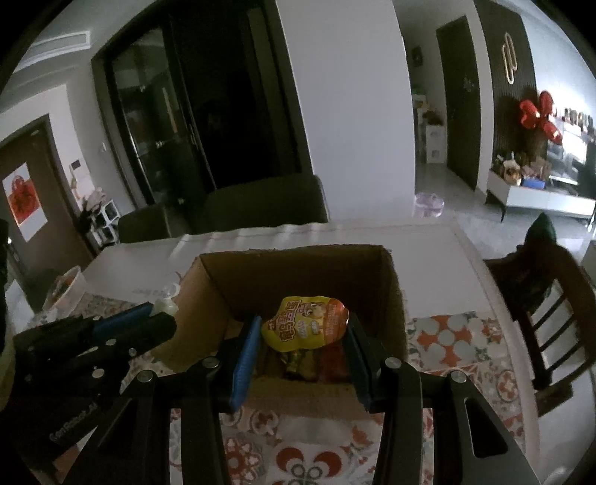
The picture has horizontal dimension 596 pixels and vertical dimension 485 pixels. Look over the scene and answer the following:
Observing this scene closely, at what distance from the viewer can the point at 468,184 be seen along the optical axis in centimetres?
212.7

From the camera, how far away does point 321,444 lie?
20.0 cm

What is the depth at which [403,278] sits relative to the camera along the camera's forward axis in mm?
377

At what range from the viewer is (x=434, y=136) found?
8.146 ft

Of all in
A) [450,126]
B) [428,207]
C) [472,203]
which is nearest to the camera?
[428,207]

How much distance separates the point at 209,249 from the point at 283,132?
0.96 metres

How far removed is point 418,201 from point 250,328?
67.28 inches

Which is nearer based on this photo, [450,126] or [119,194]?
[119,194]

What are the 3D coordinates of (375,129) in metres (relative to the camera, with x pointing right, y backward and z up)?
(0.386, -1.029, 0.666)

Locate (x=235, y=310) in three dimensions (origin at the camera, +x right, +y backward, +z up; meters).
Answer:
(-0.100, -0.331, -0.080)

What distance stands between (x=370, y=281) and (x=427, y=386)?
0.19m

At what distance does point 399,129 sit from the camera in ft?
3.29

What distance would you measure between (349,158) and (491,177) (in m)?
1.60

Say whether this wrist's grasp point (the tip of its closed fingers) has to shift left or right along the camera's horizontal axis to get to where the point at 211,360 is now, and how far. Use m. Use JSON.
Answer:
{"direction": "left", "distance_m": 0.035}

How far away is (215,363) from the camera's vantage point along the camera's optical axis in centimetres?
7.4

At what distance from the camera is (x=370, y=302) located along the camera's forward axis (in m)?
0.27

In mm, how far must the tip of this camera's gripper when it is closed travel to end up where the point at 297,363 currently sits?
175

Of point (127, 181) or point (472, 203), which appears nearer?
point (127, 181)

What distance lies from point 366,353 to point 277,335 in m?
0.05

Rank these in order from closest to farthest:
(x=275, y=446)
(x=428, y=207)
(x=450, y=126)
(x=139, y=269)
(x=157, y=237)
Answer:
(x=275, y=446)
(x=139, y=269)
(x=157, y=237)
(x=428, y=207)
(x=450, y=126)

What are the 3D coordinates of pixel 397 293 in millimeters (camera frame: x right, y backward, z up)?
(80, -180, -30)

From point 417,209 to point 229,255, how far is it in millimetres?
1523

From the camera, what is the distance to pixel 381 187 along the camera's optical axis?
123.4cm

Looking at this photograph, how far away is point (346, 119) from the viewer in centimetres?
101.9

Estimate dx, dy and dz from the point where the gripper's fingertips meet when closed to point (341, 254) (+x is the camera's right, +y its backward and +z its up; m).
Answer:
(0.040, -0.107, 0.039)

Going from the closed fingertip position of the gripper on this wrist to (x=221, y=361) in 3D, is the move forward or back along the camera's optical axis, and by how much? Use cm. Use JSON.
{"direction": "back", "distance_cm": 5.1}

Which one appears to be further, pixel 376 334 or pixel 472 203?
pixel 472 203
